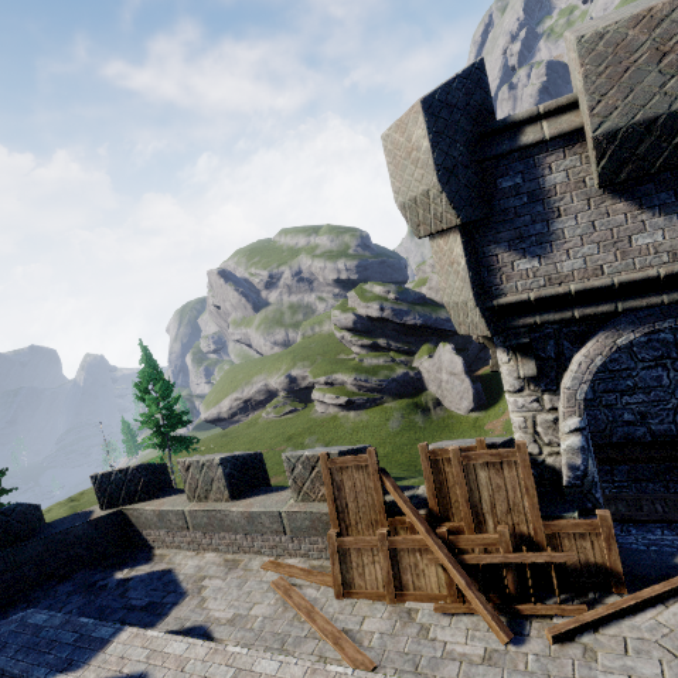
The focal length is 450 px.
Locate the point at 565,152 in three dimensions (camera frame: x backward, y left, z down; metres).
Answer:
(-5.94, -3.07, -2.53)

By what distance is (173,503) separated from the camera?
36.3ft

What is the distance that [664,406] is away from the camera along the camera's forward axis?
10.0 meters

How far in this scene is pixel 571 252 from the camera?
619 cm

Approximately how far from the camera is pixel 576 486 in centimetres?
707

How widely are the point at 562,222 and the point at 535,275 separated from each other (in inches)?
31.3

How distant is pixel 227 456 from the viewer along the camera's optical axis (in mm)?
10389

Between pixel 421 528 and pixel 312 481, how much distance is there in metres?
2.61

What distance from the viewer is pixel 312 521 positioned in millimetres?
9013

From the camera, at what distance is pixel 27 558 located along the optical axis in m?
11.0

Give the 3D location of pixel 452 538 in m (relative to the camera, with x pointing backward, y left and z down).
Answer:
(-7.24, -1.79, 3.11)

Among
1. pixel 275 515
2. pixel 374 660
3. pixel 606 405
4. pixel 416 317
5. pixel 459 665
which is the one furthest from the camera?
pixel 416 317

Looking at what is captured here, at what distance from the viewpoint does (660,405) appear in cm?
1005

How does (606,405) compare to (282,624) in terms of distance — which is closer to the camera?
(282,624)

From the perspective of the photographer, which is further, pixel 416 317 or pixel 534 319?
pixel 416 317

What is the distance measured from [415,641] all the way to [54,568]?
29.9 feet

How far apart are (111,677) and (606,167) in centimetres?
903

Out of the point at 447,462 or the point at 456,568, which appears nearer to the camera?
the point at 456,568

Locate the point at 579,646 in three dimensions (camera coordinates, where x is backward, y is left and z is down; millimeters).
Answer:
(-5961, -3108, 3937)

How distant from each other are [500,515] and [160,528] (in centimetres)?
798

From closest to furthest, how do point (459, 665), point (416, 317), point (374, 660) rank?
point (459, 665)
point (374, 660)
point (416, 317)

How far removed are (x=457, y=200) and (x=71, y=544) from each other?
38.4 feet

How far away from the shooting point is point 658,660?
5490 millimetres
